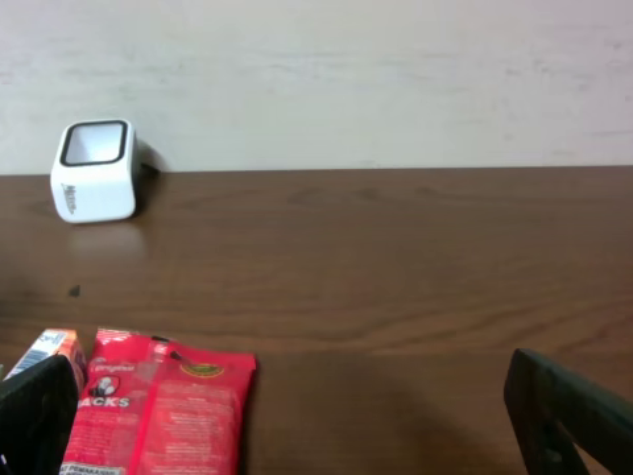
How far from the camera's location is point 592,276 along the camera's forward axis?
0.409 meters

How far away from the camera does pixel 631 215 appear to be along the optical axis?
509mm

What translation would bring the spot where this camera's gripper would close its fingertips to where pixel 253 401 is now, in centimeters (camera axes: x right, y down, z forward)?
(-3.4, 7.4, 18.7)

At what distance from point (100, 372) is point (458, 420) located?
0.225m

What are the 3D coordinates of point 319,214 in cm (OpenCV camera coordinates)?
(0.3, -2.7, 50.0)

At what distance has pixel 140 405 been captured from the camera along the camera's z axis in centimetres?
23.1

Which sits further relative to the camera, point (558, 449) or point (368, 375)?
point (368, 375)

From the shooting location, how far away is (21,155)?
578 millimetres

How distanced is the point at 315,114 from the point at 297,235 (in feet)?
0.650

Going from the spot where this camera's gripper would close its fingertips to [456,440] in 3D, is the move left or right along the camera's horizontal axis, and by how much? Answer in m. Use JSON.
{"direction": "right", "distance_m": 0.092}

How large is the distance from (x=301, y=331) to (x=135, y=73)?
1.346ft

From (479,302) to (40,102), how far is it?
0.586 m

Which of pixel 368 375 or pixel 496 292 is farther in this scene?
pixel 496 292

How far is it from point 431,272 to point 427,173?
0.233 metres

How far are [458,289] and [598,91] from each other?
1.275ft

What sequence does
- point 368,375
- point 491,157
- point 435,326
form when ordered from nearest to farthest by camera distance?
point 368,375, point 435,326, point 491,157

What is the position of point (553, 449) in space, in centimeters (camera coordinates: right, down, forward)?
(4.6, 4.1, 8.7)

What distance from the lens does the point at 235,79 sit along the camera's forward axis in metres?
0.545

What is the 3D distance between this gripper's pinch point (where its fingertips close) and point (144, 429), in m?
0.166

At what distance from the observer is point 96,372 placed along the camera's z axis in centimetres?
25.6

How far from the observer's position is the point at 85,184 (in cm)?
45.1

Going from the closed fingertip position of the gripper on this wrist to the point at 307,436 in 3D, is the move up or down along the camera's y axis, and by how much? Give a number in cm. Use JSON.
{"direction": "down", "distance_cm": 8.7}

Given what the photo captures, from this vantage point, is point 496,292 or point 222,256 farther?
point 222,256

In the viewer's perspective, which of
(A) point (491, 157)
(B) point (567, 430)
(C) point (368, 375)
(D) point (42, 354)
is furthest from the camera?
(A) point (491, 157)

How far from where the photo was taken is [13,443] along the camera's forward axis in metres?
0.070

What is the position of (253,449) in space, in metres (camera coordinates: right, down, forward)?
(-0.038, 0.126, 0.253)

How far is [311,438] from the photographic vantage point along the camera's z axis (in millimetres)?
260
